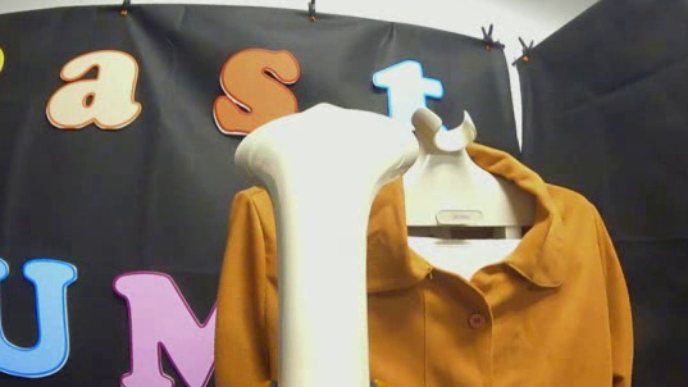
Is it the case that the orange-brown buttoned shirt at <510, 326> is closer to the camera than the white garment steamer at <322, 274>? Yes or no?
=> no
How far is pixel <597, 190> from where the picture was taken?
=> 0.906 m
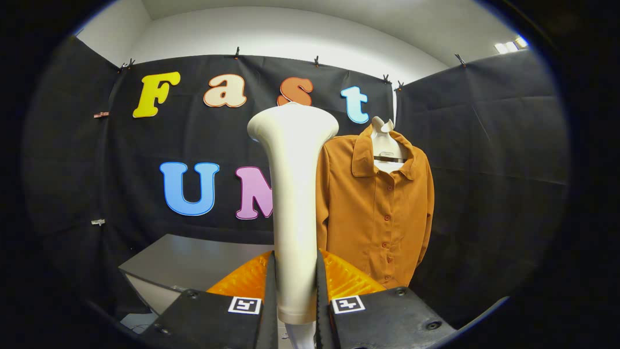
Is it the case that pixel <247, 52> is closer to the camera than the rust-orange button-front shirt at <377, 208>? Yes or no?
=> no
How far is pixel <347, 131> from where the picture was taken?
=> 1.124 m
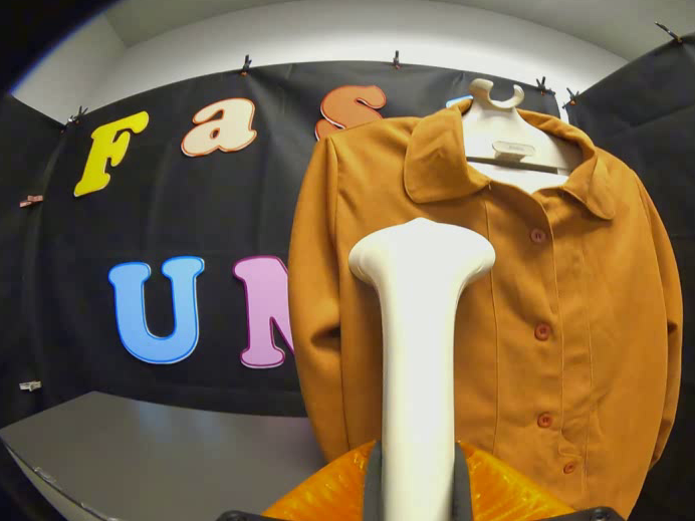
Is it the case that pixel <317, 149> is closer to the camera than pixel <511, 229>? Yes or no?
=> no
How far is pixel <363, 422> from where the picture was taken?
=> 0.247 m
